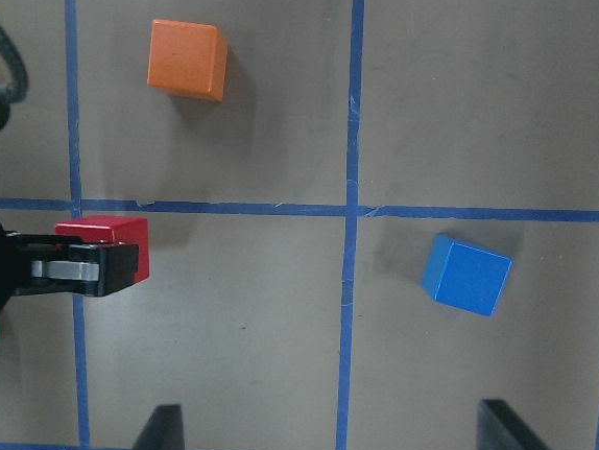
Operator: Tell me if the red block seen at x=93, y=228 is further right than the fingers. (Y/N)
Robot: N
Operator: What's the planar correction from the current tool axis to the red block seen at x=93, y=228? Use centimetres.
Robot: Left: 15.5 cm and up: 4.8 cm
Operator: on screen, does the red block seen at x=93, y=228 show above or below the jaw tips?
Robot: Above
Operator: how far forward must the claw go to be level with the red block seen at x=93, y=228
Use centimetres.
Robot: Around 19.3 cm
